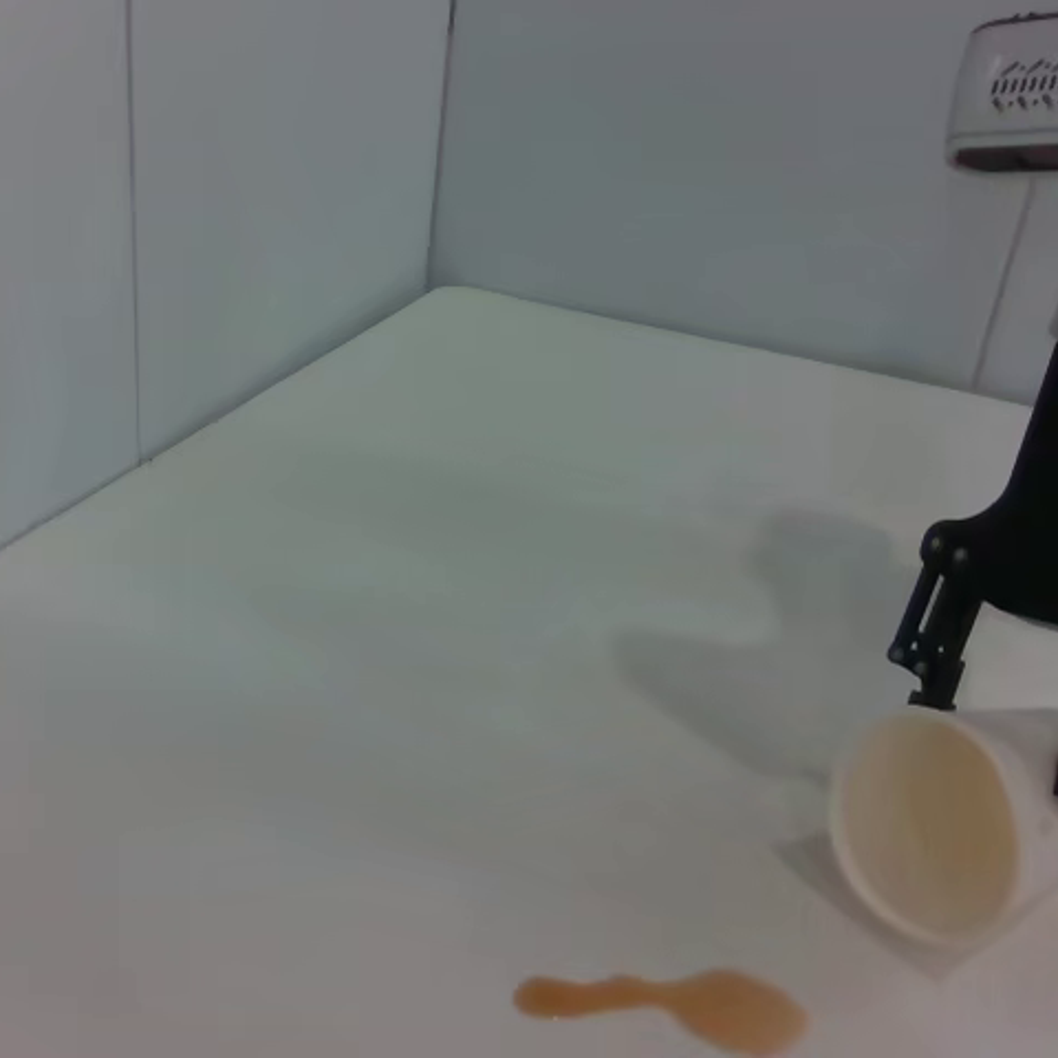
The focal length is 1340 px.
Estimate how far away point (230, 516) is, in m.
0.675
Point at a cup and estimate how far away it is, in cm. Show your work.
Position in the image: (944, 810)
Edges: (946, 715), (946, 944)
Size in the image = 944 - 715 = 229 px
Actual size: about 7.4 cm
Distance from the camera = focal length * actual size / size in the image = 1340 * 7.4 / 229 = 43.3 cm
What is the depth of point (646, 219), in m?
0.929
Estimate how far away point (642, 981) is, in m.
0.423
